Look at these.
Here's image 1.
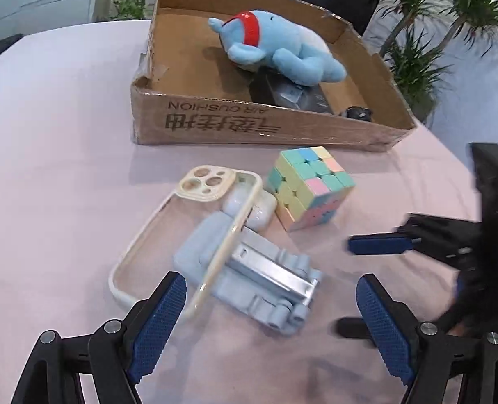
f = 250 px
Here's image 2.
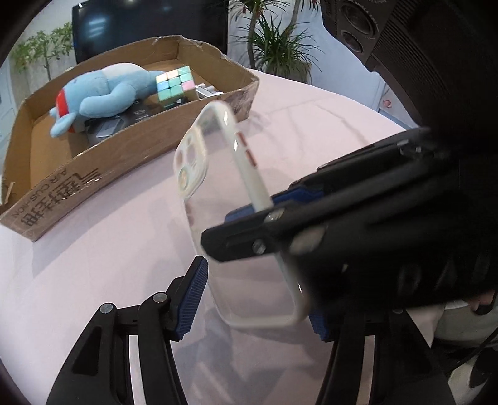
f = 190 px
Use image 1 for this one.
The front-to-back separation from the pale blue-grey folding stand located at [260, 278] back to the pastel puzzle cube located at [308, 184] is 3 centimetres.
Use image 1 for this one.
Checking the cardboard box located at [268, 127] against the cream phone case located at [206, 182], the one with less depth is the cream phone case.
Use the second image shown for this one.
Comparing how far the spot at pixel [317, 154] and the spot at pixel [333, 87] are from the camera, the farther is the spot at pixel [333, 87].
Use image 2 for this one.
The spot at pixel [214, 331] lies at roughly 13 centimetres from the camera.
